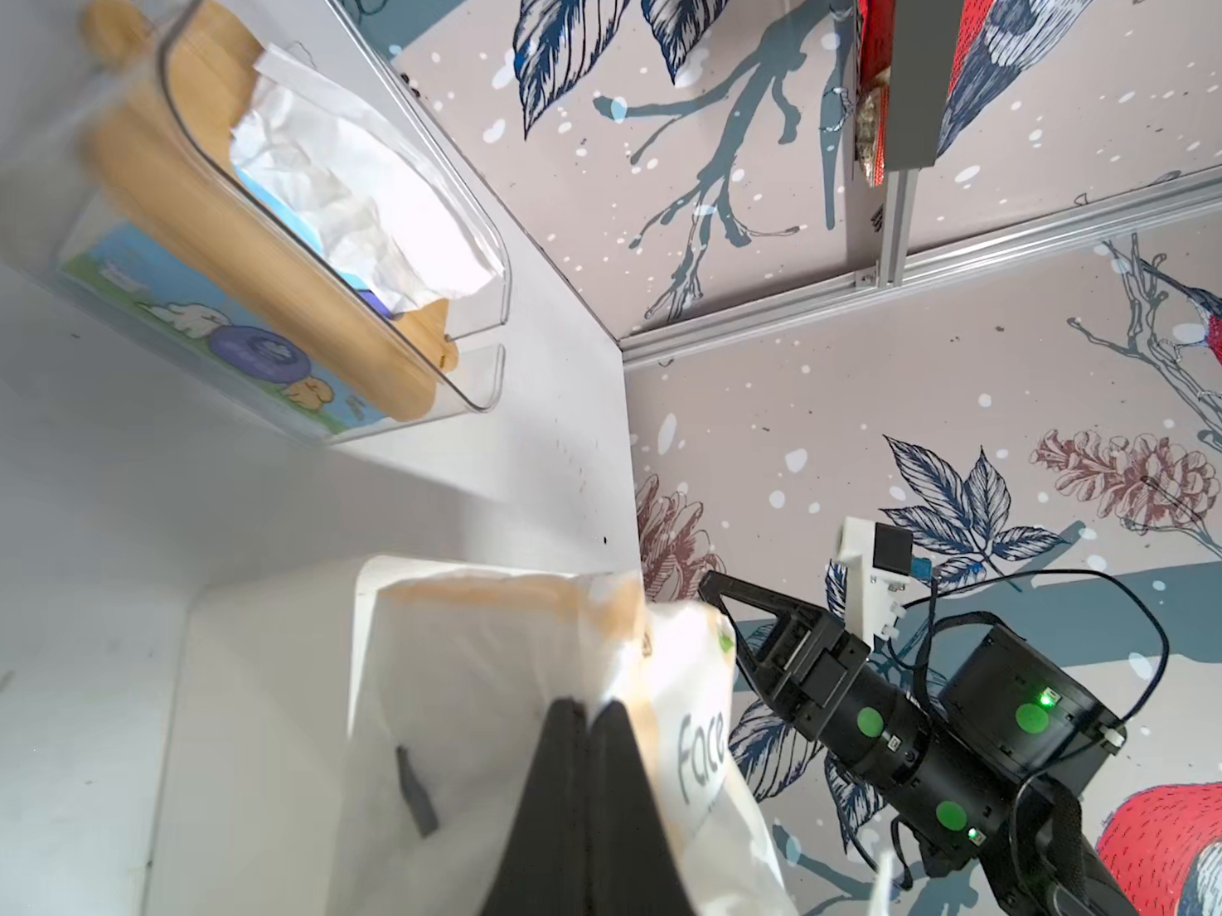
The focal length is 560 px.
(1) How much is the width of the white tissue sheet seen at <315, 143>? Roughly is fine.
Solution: About 6 cm.
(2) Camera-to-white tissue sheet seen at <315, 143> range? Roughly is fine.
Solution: Roughly 23 cm from the viewpoint.
